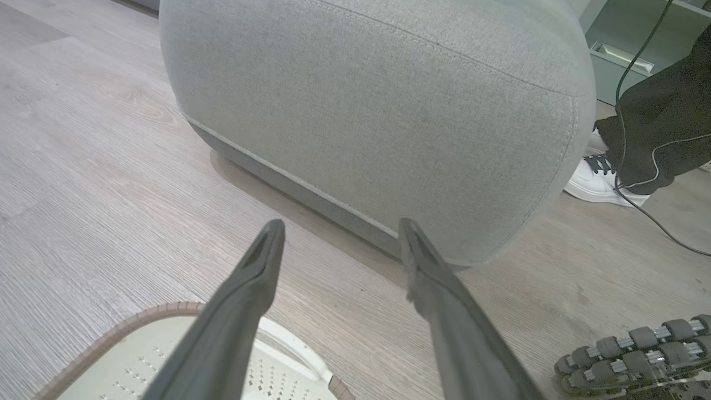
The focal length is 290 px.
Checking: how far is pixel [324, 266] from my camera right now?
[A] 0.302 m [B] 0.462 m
B
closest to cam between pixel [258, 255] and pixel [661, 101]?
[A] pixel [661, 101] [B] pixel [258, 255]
B
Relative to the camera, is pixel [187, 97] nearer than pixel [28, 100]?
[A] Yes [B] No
A
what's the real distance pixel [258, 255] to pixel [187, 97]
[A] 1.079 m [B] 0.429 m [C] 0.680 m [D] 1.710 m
B
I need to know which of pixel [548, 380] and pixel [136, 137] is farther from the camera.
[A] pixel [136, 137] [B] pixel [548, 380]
A
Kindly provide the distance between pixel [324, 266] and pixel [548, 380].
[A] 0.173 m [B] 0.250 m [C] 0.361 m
C
